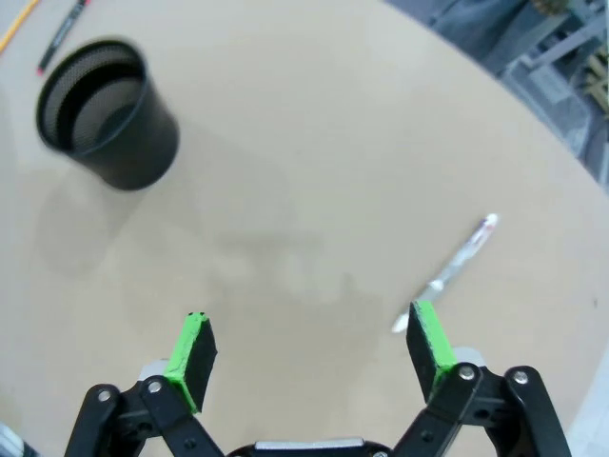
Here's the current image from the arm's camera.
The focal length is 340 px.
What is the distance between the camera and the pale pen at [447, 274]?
Roughly 0.289 meters
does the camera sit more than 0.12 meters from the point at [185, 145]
Yes
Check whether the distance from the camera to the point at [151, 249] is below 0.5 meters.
Yes
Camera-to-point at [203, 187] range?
Roughly 0.267 meters
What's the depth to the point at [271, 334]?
Roughly 0.265 meters
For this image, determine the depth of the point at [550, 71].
Roughly 1.366 meters
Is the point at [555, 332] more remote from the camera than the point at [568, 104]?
No
